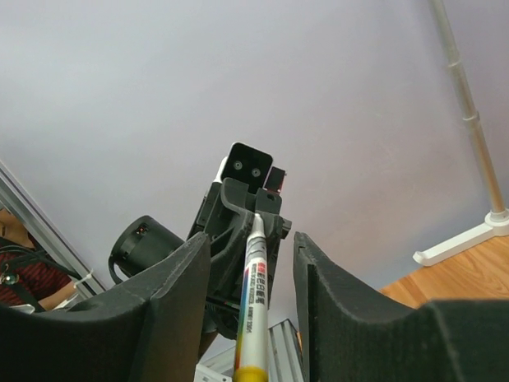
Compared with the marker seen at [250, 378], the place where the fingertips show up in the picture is higher.
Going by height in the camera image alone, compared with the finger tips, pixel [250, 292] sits lower.
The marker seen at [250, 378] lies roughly 5.9 cm from the fingertips.
